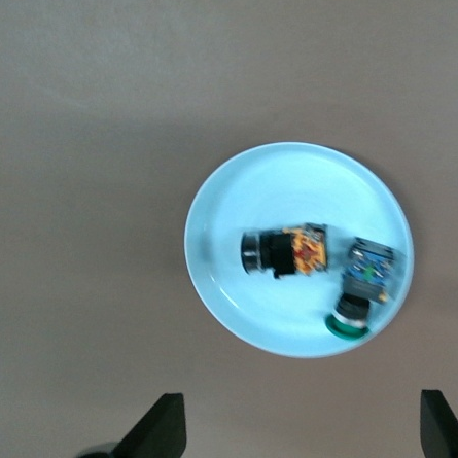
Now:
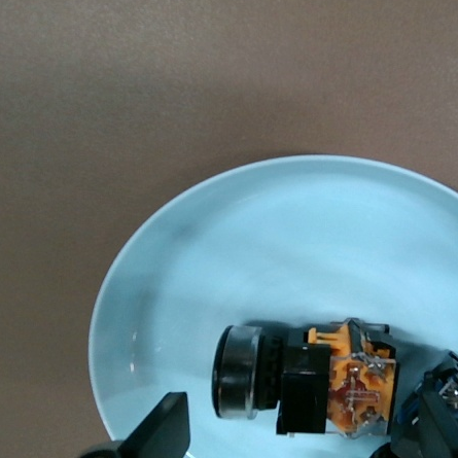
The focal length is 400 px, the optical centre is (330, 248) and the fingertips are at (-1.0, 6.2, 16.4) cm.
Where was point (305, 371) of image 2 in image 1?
[281, 244]
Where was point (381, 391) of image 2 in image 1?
[319, 250]
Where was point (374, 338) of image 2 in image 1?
[315, 227]
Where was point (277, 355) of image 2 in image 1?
[269, 240]
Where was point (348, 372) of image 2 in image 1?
[301, 242]
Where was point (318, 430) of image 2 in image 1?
[292, 272]
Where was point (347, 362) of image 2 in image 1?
[300, 237]
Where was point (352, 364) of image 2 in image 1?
[303, 238]
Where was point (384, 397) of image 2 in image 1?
[321, 253]
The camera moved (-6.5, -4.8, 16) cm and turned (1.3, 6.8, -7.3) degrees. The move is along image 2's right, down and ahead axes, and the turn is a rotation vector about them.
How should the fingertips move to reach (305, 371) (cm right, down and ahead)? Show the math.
Match in image 1: (281, 244)
Lens distortion: small
With the camera's turn undone = (281, 244) rotated by (-1.3, -6.8, 7.3) degrees = (232, 244)
Parallax in y = 244 − 371 = -127 px
Pixels from centre = 244 − 248 = -4 px
Depth = (focal length × move down − pixels from centre × move ahead) / parallax = (400 × (-4.8) − (-4) × 16) / (-127) = (-1920 − (-64)) / (-127) = -1856 / (-127) = 14.6 cm
Right of the camera = (x − centre x) × depth / focal length = (305 − 330) × 14.6 / 400 = -0.9 cm
Down from the camera = (y − centre y) × depth / focal length = (371 − 248) × 14.6 / 400 = 4.5 cm
Offset = (right, down, depth) − fingertips = (-0.9, 4.5, 14.6) − (-1.0, 6.2, 16.4) = (0.1, -1.7, -1.8) cm
Between the fingers? no
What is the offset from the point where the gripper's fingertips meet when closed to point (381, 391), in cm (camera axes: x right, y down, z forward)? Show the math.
Match in image 1: (319, 250)
Lens distortion: small
With the camera's turn undone = (319, 250) rotated by (-1.3, -6.8, 7.3) degrees = (270, 255)
Parallax in y = 255 − 391 = -136 px
Pixels from centre = 255 − 248 = 7 px
Depth = (focal length × move down − pixels from centre × move ahead) / parallax = (400 × (-4.8) − 7 × 16) / (-136) = (-1920 − 112) / (-136) = -2032 / (-136) = 14.9 cm
Right of the camera = (x − centre x) × depth / focal length = (381 − 330) × 14.9 / 400 = 1.9 cm
Down from the camera = (y − centre y) × depth / focal length = (391 − 248) × 14.9 / 400 = 5.3 cm
Offset = (right, down, depth) − fingertips = (1.9, 5.3, 14.9) − (-1.0, 6.2, 16.4) = (2.9, -0.9, -1.5) cm
Between the fingers? maybe
